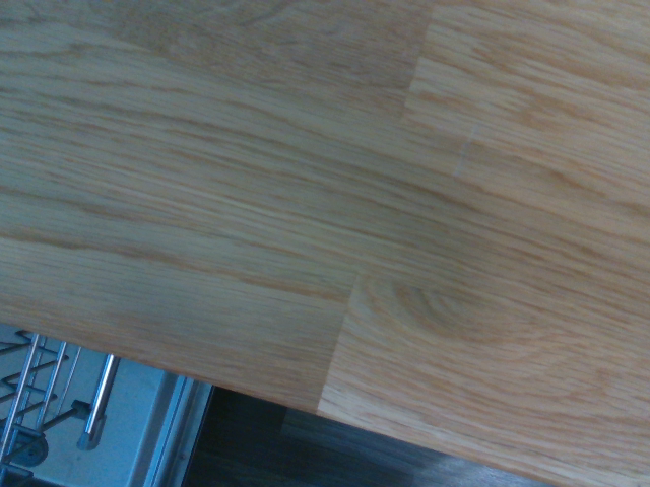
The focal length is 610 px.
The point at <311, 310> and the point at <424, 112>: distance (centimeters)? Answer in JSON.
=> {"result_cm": 7.0}
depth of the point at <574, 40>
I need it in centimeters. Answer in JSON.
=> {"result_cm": 19.0}
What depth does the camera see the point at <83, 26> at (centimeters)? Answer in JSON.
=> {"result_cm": 18.8}
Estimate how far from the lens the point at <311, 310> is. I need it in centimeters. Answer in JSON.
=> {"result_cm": 18.8}
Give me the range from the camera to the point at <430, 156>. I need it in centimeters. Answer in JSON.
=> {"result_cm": 18.8}
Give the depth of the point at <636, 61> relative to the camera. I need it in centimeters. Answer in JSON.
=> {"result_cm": 19.0}
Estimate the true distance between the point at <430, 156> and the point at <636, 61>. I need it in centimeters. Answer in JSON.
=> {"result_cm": 7.0}
